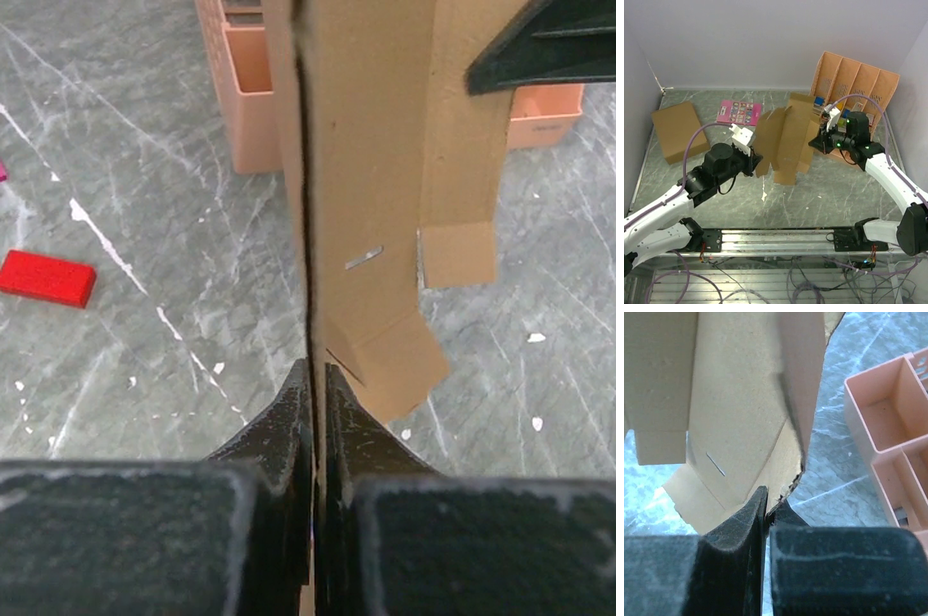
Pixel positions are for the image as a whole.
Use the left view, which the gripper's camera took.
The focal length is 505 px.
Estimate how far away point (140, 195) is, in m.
0.396
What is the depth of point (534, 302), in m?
0.426
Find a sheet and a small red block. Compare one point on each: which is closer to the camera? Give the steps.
Sheet: at (364, 193), depth ≈ 26.1 cm
Small red block: at (44, 277), depth ≈ 34.3 cm
Compare the depths: 26.1 < 34.3
Closer to the camera: sheet
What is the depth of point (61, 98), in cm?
41.7
